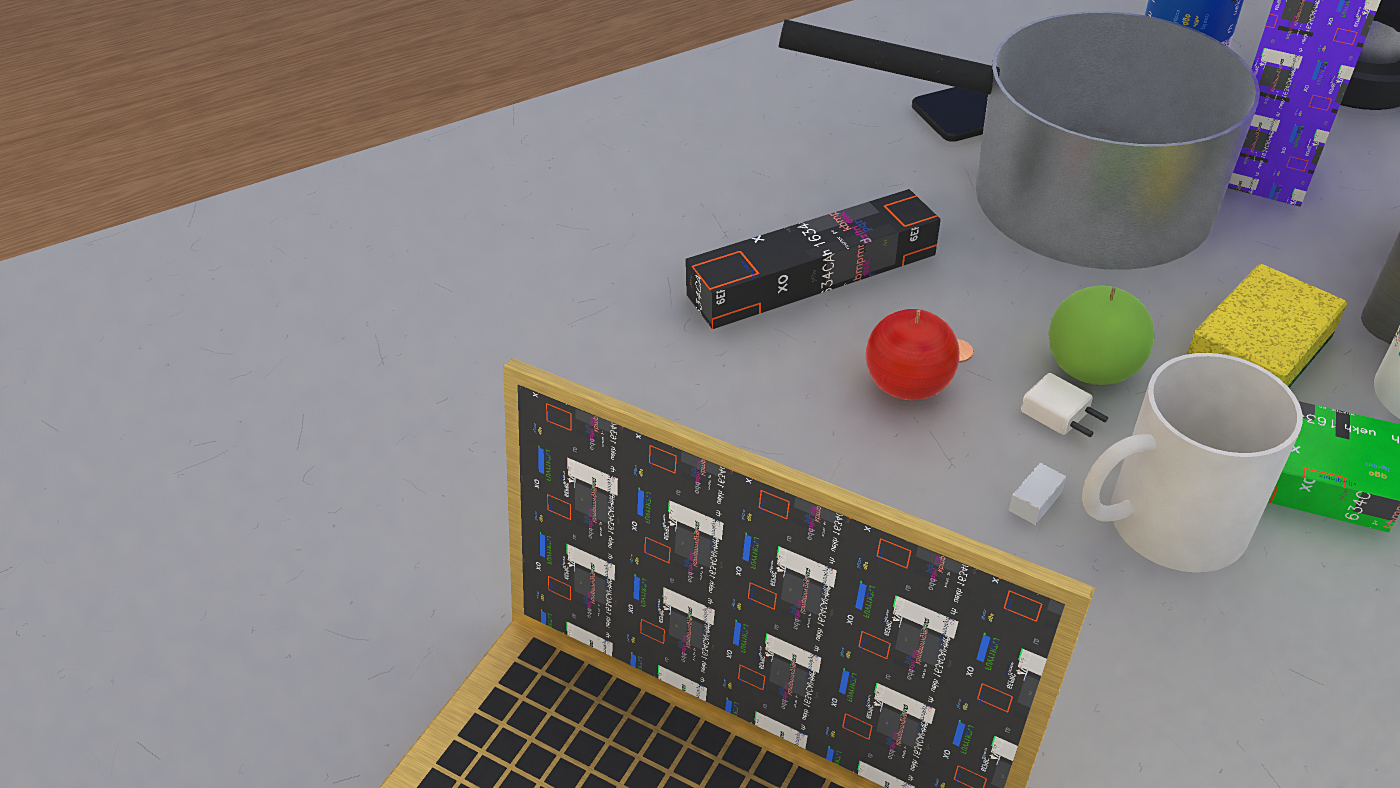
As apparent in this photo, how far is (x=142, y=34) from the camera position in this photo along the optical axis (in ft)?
9.335

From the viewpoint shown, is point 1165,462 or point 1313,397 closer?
point 1165,462

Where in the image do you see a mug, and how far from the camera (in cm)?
[1191, 481], 73.3 cm

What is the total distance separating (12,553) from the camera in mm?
805

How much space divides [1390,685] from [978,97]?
63.2 cm

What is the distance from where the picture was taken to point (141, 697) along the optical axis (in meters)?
0.729

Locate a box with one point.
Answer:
[810, 257]

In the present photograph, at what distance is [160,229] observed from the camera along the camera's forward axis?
104.7cm

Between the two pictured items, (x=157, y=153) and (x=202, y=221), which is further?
(x=157, y=153)

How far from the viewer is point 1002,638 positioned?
0.569 meters

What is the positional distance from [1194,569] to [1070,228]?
0.306 meters

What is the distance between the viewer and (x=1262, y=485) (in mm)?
733

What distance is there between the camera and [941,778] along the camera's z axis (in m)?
0.636

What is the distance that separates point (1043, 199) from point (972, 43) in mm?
333

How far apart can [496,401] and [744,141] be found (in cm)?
37.3

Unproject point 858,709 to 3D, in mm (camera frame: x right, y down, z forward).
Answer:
(80, 159, 640)

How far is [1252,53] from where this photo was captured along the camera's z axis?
48.25 inches

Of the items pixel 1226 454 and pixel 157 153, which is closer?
pixel 1226 454

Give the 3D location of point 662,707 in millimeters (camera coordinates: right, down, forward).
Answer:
(-21, 174, 705)
